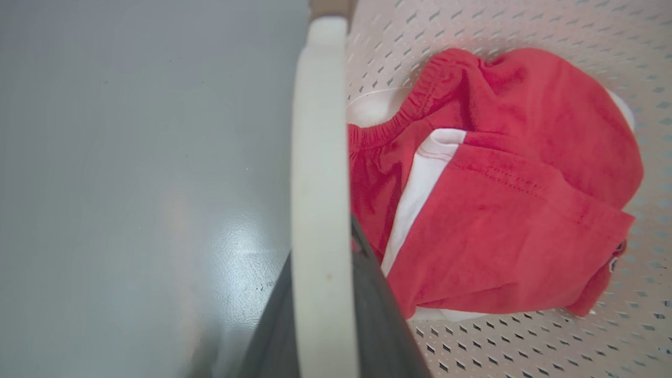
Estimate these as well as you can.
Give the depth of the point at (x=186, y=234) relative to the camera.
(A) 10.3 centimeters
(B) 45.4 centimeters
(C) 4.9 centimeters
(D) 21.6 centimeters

(D)

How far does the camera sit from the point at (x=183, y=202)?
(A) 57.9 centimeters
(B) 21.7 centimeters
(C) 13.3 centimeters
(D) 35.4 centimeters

(B)

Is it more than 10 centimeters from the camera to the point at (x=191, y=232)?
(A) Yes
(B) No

(A)

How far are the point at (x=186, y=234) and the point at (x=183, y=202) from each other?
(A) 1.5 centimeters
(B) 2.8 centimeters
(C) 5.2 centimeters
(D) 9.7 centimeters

(B)

